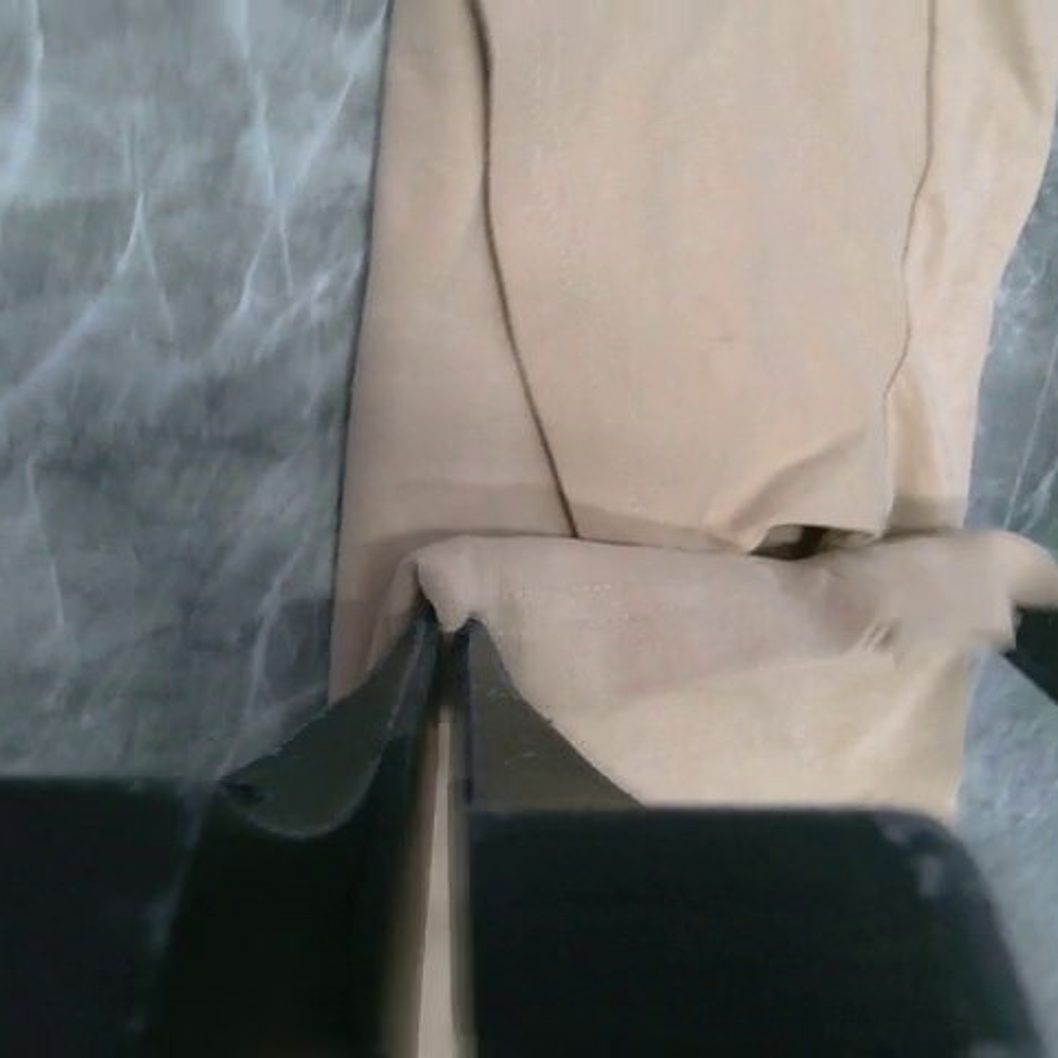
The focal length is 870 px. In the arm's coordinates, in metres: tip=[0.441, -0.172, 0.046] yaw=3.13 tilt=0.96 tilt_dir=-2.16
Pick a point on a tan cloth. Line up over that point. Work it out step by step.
Tan cloth: at (695, 241)
Going straight down, the gripper lands at: (369, 609)
Offset right in the picture: about 0.080 m
Offset up in the picture: about 0.079 m
Picture right, in the arm's axes = (cos(yaw), sin(yaw)) = (cos(3.13), sin(3.13)) = (-1.000, 0.012)
Picture up, in the arm's axes = (-sin(yaw), cos(yaw)) = (-0.012, -1.000)
Move = offset right * picture right + offset up * picture up = 0.080 * (-1.000, 0.012) + 0.079 * (-0.012, -1.000) = (-0.081, -0.078) m
Target = tip + move = (0.441, -0.172) + (-0.081, -0.078) = (0.360, -0.250) m
Distance to move = sqrt((-0.081)^2 + (-0.078)^2) = 0.112 m
Lined up already (within 0.02 m)? 0.112 >= 0.02, so no
